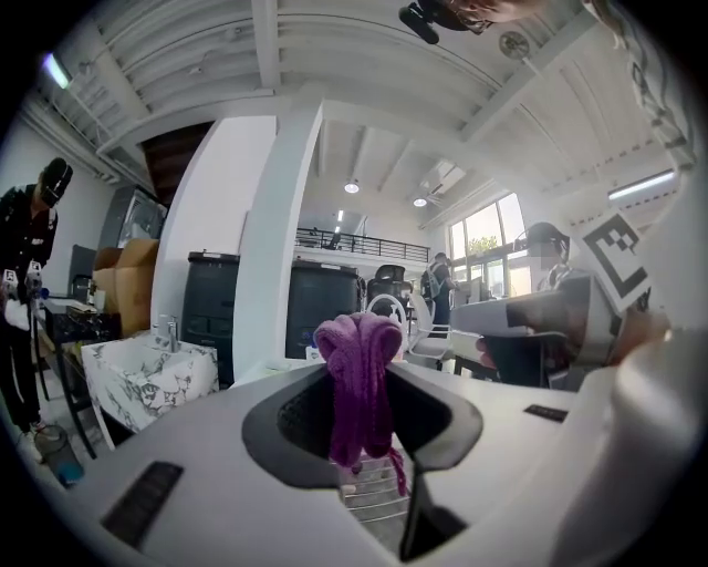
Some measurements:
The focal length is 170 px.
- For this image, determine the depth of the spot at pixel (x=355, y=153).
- ~4.687 m.
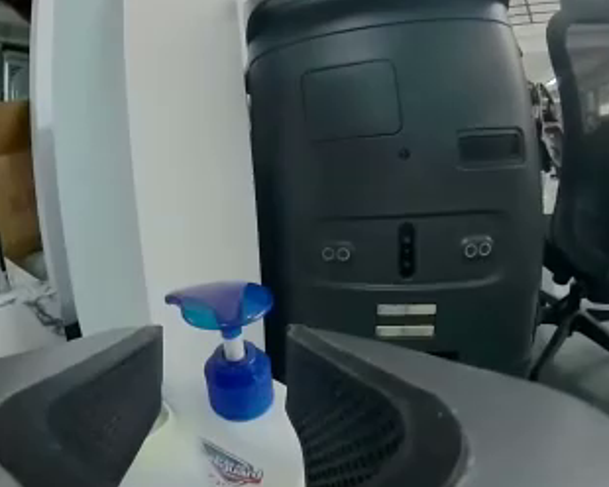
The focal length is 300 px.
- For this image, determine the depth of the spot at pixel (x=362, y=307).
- ~0.541 m.
